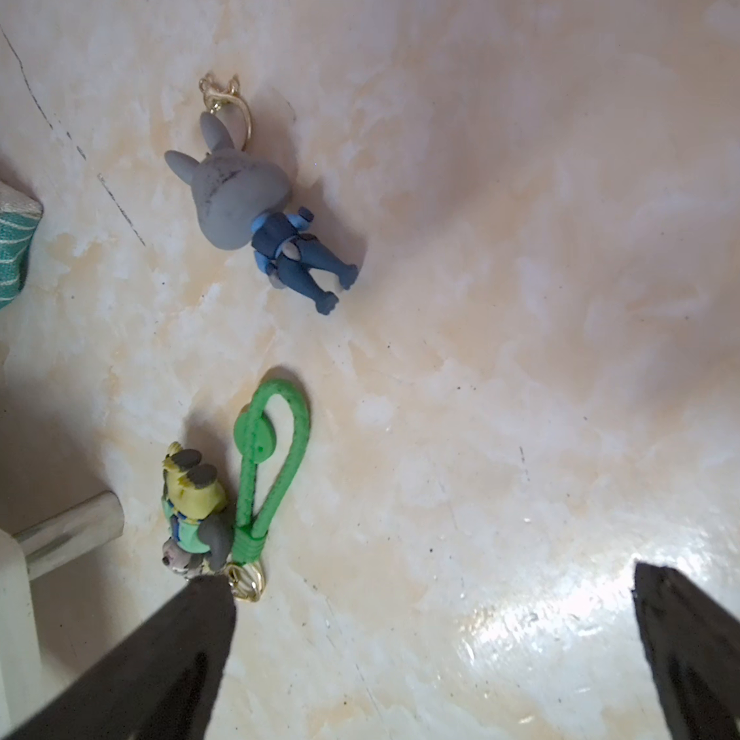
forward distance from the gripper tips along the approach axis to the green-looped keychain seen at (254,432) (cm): 9.8
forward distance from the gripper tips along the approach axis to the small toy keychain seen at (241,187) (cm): 9.2
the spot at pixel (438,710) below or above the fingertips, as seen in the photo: below
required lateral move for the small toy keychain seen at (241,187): left
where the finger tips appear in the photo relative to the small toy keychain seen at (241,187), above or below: below
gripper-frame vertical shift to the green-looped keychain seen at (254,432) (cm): down by 2.8
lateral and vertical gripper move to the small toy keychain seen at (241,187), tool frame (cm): left by 6.5, up by 6.9
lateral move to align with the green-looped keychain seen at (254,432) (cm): left by 8.0
